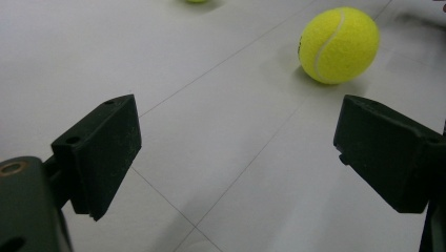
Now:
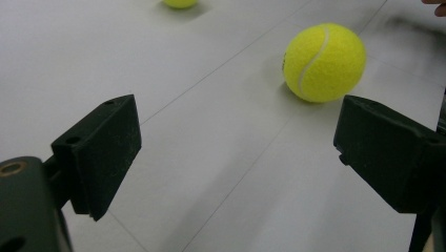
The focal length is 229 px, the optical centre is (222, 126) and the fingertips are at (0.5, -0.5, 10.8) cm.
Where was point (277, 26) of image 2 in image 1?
[288, 19]
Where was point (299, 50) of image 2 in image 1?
[315, 31]
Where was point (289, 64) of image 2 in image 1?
[306, 45]
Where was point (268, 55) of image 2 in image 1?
[281, 43]
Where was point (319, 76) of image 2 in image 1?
[335, 54]
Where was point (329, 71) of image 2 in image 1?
[345, 50]
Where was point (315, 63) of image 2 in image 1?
[332, 42]
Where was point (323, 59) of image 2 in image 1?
[339, 38]
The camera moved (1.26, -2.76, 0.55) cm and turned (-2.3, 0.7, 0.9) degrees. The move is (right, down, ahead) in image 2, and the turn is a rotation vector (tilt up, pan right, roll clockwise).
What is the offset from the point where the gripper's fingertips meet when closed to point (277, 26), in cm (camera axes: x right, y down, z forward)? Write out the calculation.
Same point in image 1: (288, 19)
Lens distortion: small
With the camera's turn undone = (288, 19) rotated by (2.3, -0.7, -0.9) degrees = (284, 7)
Parallax in y = 7 - 26 = -19 px
Pixels from centre = 7 - 126 = -119 px
Depth = (focal length * move down - pixels from centre * move ahead) / parallax = (229 * (-2.76) - (-119) * 0.55) / (-19) = (-632.04 - (-65.45)) / (-19) = -566.59 / (-19) = 29.8 cm
Right of the camera = (x - centre x) * depth / focal length = (277 - 222) * 29.8 / 229 = 7.2 cm
Down from the camera = (y - centre y) * depth / focal length = (26 - 126) * 29.8 / 229 = -13.0 cm
Offset = (right, down, depth) - fingertips = (7.2, -13.0, 29.8) - (0.5, -0.5, 10.8) = (6.7, -12.5, 19.0) cm
Would closing now pinch that exact spot? no
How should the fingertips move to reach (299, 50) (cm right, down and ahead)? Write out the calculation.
Same point in image 1: (315, 31)
Lens distortion: small
With the camera's turn undone = (315, 31) rotated by (2.3, -0.7, -0.9) degrees = (312, 19)
Parallax in y = 19 - 50 = -31 px
Pixels from centre = 19 - 126 = -107 px
Depth = (focal length * move down - pixels from centre * move ahead) / parallax = (229 * (-2.76) - (-107) * 0.55) / (-31) = (-632.04 - (-58.85)) / (-31) = -573.19 / (-31) = 18.5 cm
Right of the camera = (x - centre x) * depth / focal length = (299 - 222) * 18.5 / 229 = 6.2 cm
Down from the camera = (y - centre y) * depth / focal length = (50 - 126) * 18.5 / 229 = -6.1 cm
Offset = (right, down, depth) - fingertips = (6.2, -6.1, 18.5) - (0.5, -0.5, 10.8) = (5.7, -5.6, 7.7) cm
Would closing now pinch that exact spot? no
